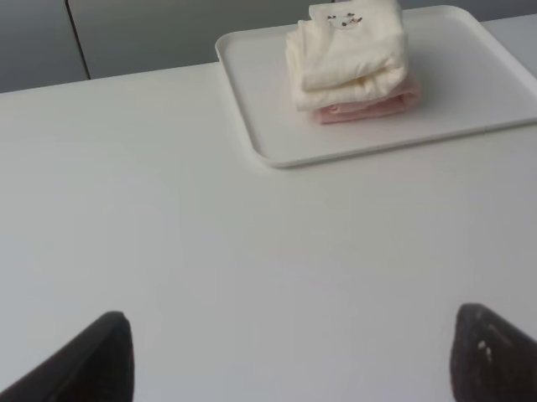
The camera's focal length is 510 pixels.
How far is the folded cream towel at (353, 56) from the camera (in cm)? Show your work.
True span: about 12.9 cm
Endpoints: (287, 65), (406, 49)
Span in the image = sqrt((406 - 287)^2 + (65 - 49)^2) = 120 px
Depth = focal length * true span / span in the image = 510 * 12.9 / 120 = 54.8 cm
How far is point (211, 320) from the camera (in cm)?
42.5
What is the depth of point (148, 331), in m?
0.417
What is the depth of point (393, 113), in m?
0.613
